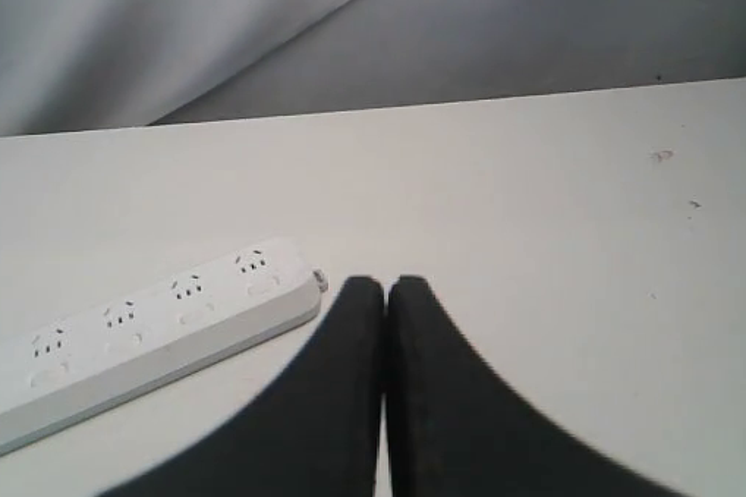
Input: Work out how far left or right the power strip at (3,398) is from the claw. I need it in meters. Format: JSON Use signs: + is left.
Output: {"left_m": 0.205}
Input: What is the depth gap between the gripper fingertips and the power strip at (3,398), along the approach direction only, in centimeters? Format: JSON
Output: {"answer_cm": 23.5}
